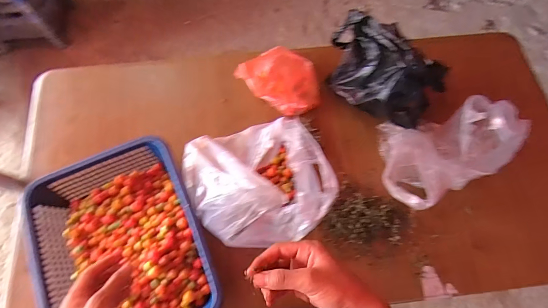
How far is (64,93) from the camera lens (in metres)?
0.758

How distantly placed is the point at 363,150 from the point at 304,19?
1.395 m

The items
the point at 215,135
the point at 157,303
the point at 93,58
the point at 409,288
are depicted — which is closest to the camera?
the point at 157,303

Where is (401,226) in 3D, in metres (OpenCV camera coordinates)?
(0.252, 0.144, 0.629)

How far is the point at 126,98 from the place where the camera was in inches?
29.91

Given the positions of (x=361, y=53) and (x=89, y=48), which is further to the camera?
(x=89, y=48)

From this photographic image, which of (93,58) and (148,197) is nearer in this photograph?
(148,197)

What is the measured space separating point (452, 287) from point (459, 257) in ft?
0.199

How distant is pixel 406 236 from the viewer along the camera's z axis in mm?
630

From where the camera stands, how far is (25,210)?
56.8cm

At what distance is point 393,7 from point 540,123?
4.610 ft

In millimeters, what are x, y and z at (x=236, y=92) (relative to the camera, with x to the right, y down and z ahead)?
(-88, -144, 739)

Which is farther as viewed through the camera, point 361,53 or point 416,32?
point 416,32

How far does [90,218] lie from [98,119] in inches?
9.52

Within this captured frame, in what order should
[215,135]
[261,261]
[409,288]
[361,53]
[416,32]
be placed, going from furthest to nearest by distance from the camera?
[416,32] > [215,135] > [361,53] > [409,288] > [261,261]

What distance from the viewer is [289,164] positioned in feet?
1.687

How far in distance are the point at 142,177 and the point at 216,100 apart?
0.237 meters

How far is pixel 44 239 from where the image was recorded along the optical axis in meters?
0.570

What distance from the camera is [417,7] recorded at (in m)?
1.856

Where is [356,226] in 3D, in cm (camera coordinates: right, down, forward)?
(15.9, 14.0, 61.2)

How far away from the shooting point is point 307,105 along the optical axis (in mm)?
723

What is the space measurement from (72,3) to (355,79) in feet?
6.053

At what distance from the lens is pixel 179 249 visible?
57.4 cm
